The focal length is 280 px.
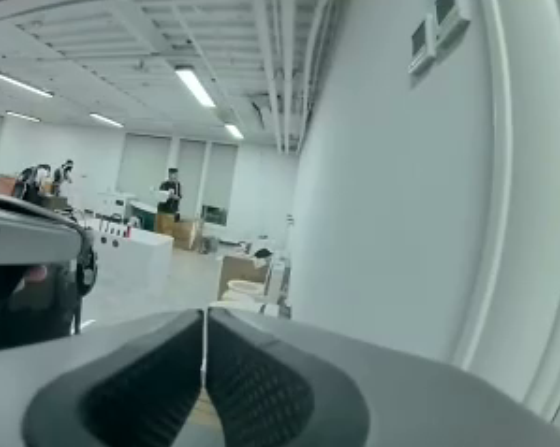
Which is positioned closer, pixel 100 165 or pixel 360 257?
pixel 360 257

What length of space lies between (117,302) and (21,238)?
3378 mm

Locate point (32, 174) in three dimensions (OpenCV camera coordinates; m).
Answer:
(-3.736, -0.627, 3.223)

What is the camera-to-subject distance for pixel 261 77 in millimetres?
2770

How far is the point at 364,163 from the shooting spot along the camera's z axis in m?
0.894

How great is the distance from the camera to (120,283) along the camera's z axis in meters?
3.326

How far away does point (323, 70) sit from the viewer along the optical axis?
221.8 cm

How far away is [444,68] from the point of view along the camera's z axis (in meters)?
0.385

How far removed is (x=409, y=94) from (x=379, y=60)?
0.984ft

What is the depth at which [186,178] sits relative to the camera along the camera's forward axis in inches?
168.69

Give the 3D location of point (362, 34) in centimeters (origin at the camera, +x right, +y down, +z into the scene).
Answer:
(34.8, -69.7, 94.5)

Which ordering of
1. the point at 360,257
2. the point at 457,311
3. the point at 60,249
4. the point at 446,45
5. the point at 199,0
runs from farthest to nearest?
the point at 199,0, the point at 360,257, the point at 446,45, the point at 457,311, the point at 60,249

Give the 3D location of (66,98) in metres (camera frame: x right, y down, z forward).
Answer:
(-2.965, -1.723, 2.969)

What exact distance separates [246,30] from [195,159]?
255.6 cm

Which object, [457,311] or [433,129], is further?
[433,129]

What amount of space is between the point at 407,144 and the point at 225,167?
3980 millimetres

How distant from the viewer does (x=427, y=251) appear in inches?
16.63

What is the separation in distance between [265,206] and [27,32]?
12.728 ft

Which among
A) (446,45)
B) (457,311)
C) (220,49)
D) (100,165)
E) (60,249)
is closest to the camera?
(60,249)

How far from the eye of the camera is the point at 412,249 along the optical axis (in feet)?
1.562

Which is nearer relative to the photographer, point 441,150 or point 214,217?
point 441,150

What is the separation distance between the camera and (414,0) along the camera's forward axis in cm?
46.4

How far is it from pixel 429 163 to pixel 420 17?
289 mm
